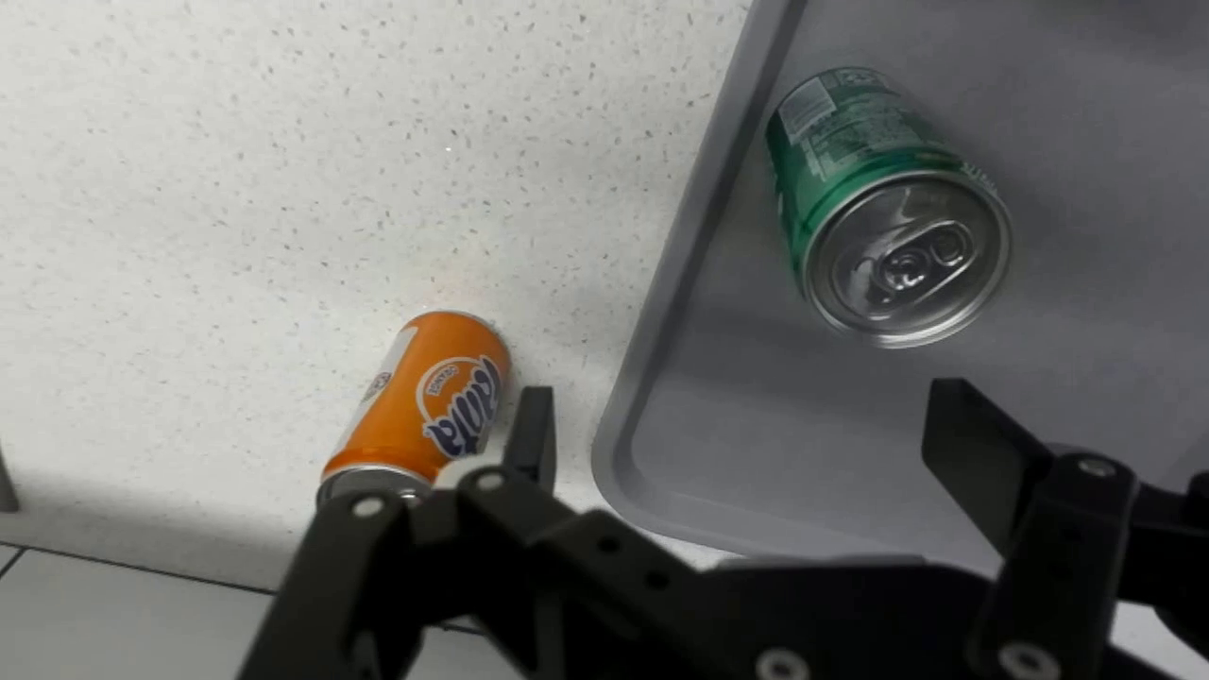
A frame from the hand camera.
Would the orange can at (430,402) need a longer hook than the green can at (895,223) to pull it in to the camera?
yes
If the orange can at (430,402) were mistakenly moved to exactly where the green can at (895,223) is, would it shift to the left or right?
right
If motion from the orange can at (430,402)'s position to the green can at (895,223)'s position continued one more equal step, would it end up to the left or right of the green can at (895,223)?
right
